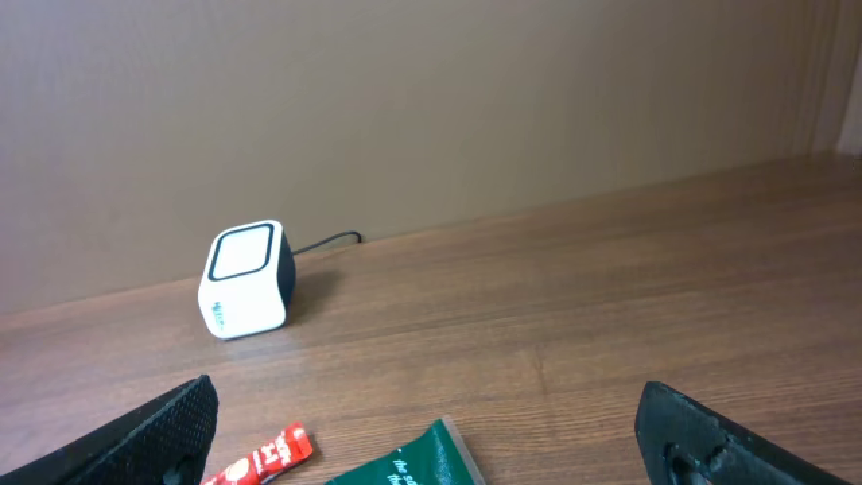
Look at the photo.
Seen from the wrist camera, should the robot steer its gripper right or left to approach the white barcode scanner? left
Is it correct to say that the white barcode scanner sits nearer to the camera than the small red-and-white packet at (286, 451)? no
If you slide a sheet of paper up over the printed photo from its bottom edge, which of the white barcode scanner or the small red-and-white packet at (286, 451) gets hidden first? the small red-and-white packet
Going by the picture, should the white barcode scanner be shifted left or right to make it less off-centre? right
